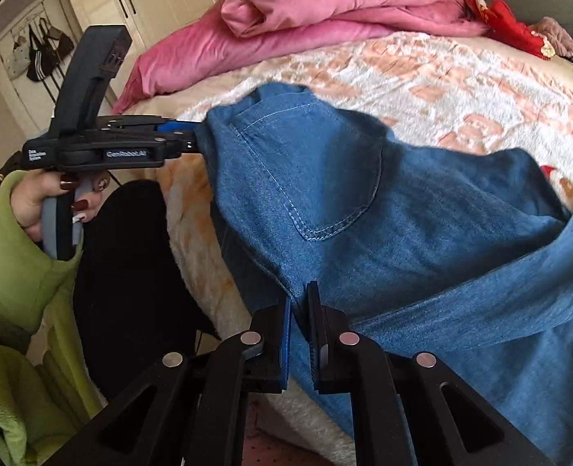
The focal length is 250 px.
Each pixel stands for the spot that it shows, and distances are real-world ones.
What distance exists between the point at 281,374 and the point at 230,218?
0.083m

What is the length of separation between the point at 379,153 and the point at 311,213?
67mm

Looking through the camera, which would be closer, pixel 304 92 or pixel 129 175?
pixel 304 92

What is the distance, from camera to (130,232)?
257 millimetres

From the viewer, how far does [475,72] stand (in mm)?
260

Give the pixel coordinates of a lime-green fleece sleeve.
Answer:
(15, 253)

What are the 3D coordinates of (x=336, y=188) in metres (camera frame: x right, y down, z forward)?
(0.033, -0.029, 0.159)

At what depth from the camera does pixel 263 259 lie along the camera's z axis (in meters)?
0.120

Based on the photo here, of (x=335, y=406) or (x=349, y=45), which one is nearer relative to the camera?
(x=335, y=406)

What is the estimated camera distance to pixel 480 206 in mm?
118

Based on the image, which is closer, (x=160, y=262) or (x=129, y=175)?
(x=160, y=262)

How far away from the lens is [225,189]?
0.429ft

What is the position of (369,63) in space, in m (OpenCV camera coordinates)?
(0.132, -0.275, 0.322)

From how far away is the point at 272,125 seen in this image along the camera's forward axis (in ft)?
0.528

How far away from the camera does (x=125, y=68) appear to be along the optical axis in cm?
144.8

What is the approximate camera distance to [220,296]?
20.4 cm

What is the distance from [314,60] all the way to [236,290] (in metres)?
0.419

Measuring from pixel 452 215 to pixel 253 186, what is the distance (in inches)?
4.59
